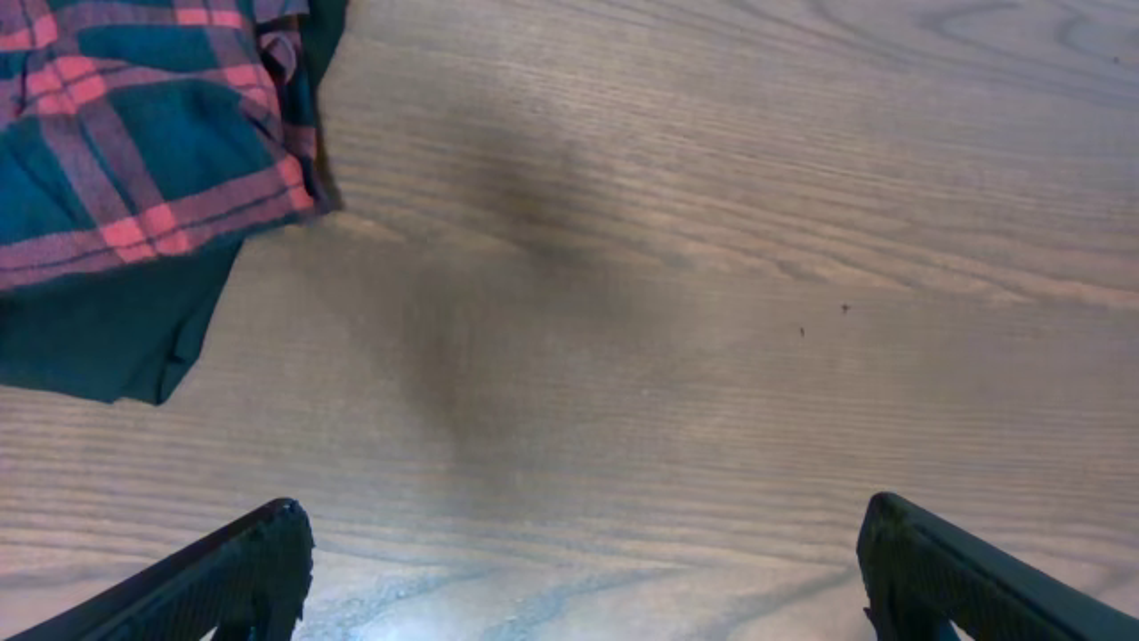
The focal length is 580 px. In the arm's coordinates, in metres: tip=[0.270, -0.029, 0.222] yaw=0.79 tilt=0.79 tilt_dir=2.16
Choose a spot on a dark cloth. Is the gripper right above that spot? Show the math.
Dark cloth: at (104, 330)
Where the gripper would land: (487, 512)
Gap right in the picture ≈ -0.195 m
Gap up in the picture ≈ 0.084 m
Picture right, in the arm's axes = (cos(yaw), sin(yaw)) = (cos(0.79), sin(0.79)) = (0.704, 0.710)
Picture up, in the arm's axes = (-sin(yaw), cos(yaw)) = (-0.710, 0.704)
Move = gap right × picture right + gap up × picture up = -0.195 × (0.704, 0.710) + 0.084 × (-0.710, 0.704) = (-0.197, -0.079) m
Target = tip + move = (0.270, -0.029) + (-0.197, -0.079) = (0.073, -0.108) m
Distance to move = √((-0.197)² + (-0.079)²) = 0.212 m
Lined up (within 0.02 m)? 0.212 ≥ 0.02, so no
